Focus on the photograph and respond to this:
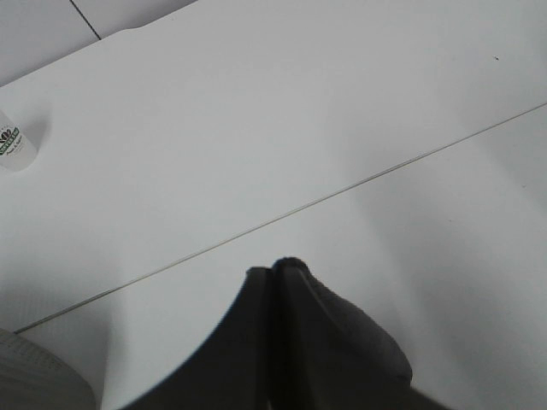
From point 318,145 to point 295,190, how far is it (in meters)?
0.076

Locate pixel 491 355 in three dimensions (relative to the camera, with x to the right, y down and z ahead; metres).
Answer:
(0.196, 0.152, 0.381)

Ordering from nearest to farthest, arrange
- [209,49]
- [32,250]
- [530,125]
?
[530,125]
[32,250]
[209,49]

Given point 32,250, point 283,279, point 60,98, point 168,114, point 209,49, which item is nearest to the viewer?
point 283,279

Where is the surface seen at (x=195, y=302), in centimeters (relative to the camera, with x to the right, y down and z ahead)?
(-9.1, 13.8, 50.1)

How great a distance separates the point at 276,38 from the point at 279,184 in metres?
0.311

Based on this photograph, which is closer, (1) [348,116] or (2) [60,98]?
(1) [348,116]

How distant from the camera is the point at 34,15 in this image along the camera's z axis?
86.7cm

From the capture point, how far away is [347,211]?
1.659ft

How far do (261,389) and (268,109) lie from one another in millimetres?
598

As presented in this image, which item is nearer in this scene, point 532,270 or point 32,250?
point 532,270

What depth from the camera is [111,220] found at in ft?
2.017

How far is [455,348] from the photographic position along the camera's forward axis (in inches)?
15.46

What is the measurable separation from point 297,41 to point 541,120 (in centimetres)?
38.6

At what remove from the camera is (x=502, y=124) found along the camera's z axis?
506 mm

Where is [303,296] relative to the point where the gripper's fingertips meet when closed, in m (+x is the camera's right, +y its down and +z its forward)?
(0.007, -0.006, -0.024)

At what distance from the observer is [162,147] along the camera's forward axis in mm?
670

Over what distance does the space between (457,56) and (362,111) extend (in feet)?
0.491

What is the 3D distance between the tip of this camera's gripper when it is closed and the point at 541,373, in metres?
0.357

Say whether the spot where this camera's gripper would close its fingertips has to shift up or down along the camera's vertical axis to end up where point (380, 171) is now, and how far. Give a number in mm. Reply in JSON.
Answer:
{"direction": "up", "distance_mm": 51}

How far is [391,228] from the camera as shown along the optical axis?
47.6 centimetres

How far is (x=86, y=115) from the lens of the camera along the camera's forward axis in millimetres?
779

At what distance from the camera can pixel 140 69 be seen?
809 mm

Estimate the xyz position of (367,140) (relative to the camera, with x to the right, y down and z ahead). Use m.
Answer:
(0.125, -0.060, 0.555)

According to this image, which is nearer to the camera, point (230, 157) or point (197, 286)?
point (197, 286)

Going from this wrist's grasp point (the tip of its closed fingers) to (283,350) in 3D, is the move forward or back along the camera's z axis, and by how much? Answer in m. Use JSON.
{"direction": "back", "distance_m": 0.025}

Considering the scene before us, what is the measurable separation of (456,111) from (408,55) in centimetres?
12.7
